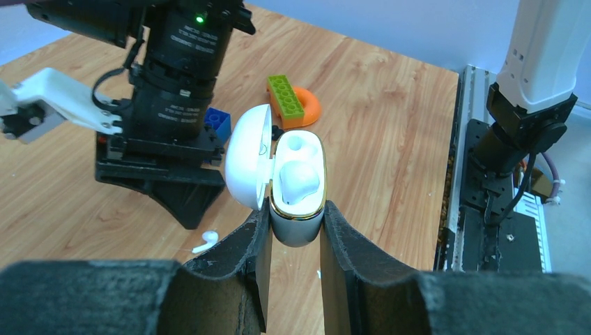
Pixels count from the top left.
What's the distance to point (277, 15) from the camera position, in mm? Number only. -> 708
Would you say point (27, 227) is behind point (167, 72), depth-wise, from the camera's view? Return a boolean. -> True
how far away is point (378, 106) from the camera in this shot
Measure in mm. Number only. -> 535
Can you measure point (541, 204) to point (87, 68), in mm? Number only. -> 746
Which is closer to the camera if you compare point (68, 141) and point (87, 68)? -> point (68, 141)
depth from camera for point (541, 204)
Measure in mm. Number only. -> 437
